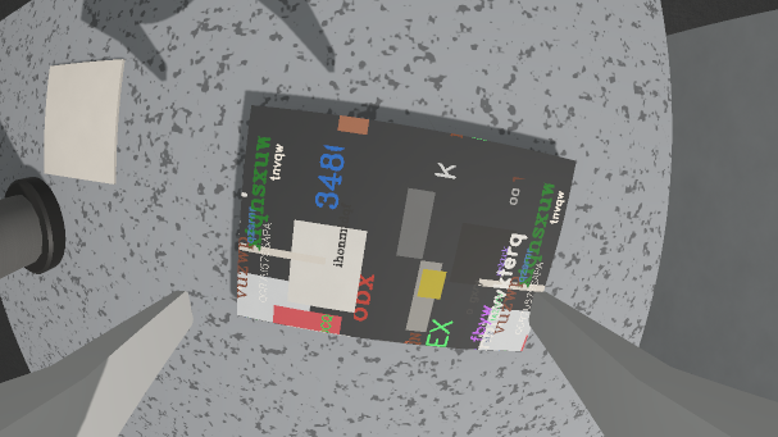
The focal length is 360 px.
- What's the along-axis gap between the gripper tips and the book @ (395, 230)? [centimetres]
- Approx. 11.3 centimetres.
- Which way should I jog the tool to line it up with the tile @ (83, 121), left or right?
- Left, as far as I can tell.
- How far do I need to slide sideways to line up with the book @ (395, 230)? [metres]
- Looks like 0.020 metres right.
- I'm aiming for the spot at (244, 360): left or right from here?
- Left.
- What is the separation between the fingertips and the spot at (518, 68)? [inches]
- About 7.4 inches from the spot at (518, 68).
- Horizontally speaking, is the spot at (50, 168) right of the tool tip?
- No
